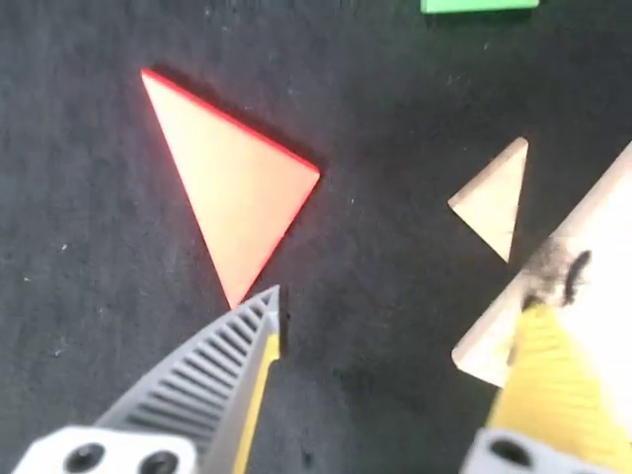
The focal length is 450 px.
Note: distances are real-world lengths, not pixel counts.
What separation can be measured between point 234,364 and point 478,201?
115 millimetres

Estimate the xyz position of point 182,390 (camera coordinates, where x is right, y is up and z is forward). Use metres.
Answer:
(-0.024, -0.031, 0.089)

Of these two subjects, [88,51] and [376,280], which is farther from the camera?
[376,280]

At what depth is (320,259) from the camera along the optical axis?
0.181 m

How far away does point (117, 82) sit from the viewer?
149 mm

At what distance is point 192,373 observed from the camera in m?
0.094

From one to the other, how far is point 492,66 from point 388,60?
1.36 inches

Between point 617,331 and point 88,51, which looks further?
point 617,331

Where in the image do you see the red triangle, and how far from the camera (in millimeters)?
[231, 183], 164 millimeters

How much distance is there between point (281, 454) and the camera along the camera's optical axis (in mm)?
236

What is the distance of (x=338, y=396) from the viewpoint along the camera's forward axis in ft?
0.713

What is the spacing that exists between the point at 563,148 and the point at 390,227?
0.067 m

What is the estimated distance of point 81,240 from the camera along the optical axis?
0.176 meters

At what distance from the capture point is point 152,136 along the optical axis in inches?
6.18

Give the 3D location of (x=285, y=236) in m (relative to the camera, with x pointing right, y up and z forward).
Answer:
(-0.008, -0.002, 0.176)

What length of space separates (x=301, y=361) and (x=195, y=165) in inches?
4.03

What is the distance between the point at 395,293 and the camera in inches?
7.47

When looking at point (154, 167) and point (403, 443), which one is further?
point (403, 443)
